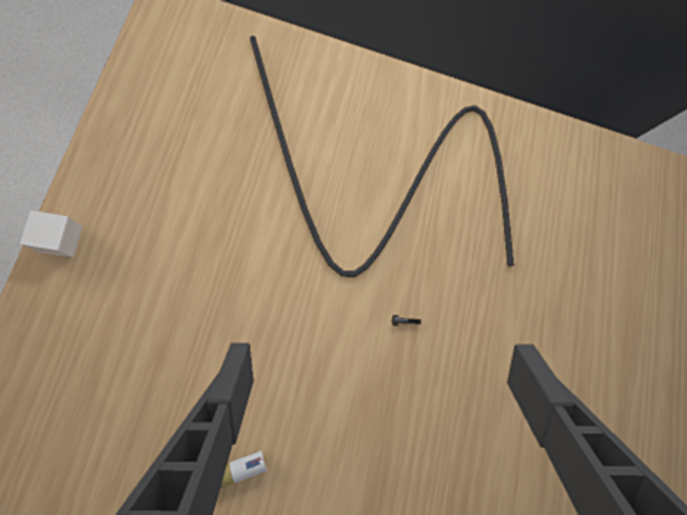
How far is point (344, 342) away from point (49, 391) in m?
0.219

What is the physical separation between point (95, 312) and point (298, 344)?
156 millimetres

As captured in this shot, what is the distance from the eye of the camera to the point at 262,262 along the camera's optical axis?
0.348m

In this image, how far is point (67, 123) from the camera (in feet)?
3.659

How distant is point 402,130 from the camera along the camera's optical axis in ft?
1.307

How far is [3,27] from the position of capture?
1140 millimetres

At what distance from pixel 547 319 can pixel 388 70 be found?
276 mm

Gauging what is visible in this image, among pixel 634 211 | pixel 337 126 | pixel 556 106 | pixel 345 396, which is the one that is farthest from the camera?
pixel 556 106

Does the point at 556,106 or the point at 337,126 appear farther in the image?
the point at 556,106

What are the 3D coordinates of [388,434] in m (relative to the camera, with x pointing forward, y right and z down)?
(0.336, 0.036, 0.140)

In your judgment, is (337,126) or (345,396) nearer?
(345,396)

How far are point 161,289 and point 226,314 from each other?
2.15 inches

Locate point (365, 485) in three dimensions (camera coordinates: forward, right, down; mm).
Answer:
(325, 17, 175)

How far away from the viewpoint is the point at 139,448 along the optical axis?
303 millimetres

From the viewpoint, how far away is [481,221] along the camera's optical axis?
1.287 ft

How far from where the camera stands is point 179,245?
1.112 feet

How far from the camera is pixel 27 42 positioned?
1.144 m
